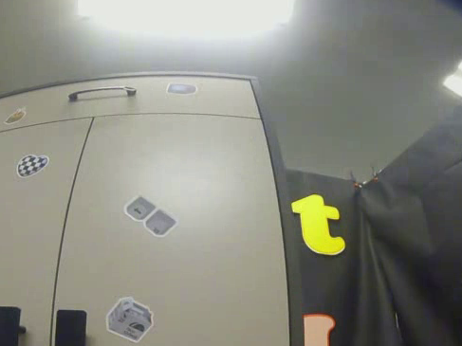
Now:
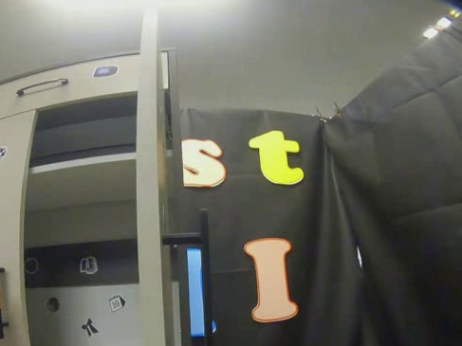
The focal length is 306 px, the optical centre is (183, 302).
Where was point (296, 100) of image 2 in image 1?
[326, 165]
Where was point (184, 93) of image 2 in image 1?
hidden
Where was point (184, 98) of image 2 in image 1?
hidden
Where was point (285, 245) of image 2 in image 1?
[329, 321]
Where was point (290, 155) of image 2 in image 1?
[331, 223]
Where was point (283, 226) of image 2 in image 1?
[326, 301]
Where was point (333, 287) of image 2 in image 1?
out of view
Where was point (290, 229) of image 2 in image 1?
[333, 305]
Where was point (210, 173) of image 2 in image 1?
hidden
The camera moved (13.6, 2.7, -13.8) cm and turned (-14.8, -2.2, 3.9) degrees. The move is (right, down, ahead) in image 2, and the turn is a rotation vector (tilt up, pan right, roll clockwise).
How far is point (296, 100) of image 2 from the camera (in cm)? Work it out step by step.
Same point in image 1: (326, 165)
Lens distortion: too large to triangulate
Depth by eye ≈ 99.7 cm
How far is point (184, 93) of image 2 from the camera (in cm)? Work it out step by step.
Same point in image 1: hidden, so can't triangulate
Depth by eye ≈ 102.4 cm
